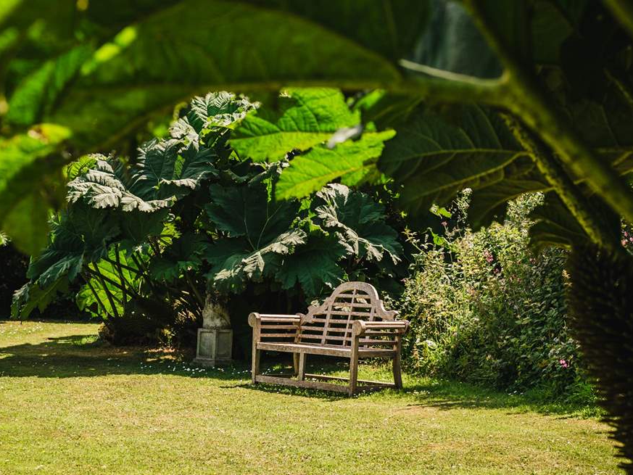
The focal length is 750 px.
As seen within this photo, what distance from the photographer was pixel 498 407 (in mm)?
5898

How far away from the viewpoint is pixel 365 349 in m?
6.69

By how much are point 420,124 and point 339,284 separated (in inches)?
300

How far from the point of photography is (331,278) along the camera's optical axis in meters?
7.84

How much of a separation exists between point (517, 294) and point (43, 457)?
443 cm

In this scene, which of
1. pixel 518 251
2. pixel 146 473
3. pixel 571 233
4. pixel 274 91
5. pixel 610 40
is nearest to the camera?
pixel 274 91

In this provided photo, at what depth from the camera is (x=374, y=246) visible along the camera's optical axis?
8.40m

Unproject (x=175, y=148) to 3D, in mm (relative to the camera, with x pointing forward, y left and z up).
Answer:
(8785, 1672, 1055)

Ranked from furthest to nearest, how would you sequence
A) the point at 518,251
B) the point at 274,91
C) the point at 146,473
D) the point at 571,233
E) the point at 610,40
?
the point at 518,251, the point at 146,473, the point at 571,233, the point at 610,40, the point at 274,91

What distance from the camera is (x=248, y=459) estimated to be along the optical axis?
442cm

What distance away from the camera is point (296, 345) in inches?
274

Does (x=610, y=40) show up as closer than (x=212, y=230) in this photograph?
Yes

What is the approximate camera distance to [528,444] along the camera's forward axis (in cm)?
472

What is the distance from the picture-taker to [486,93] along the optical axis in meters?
0.36

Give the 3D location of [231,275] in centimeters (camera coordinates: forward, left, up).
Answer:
(770, 88, -39)

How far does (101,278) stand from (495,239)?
16.9 ft

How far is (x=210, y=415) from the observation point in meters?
5.63

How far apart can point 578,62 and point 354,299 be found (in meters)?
7.71

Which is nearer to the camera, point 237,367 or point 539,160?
point 539,160

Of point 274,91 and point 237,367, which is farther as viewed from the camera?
point 237,367

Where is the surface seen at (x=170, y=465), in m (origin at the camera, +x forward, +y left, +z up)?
(4.27, 0.84, -1.31)

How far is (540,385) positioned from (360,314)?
1.87m

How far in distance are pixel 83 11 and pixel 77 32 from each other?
24mm
